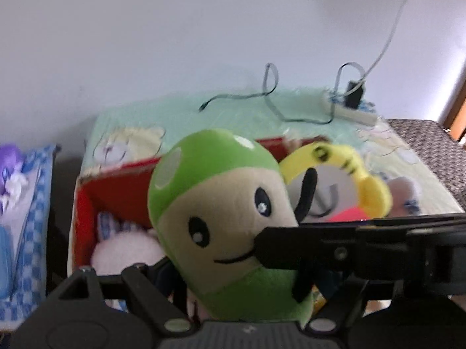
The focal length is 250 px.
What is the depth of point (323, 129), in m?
0.550
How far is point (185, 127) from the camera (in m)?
0.490
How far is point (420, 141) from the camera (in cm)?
86.2
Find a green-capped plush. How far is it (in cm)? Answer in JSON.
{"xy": [216, 189], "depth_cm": 9.5}
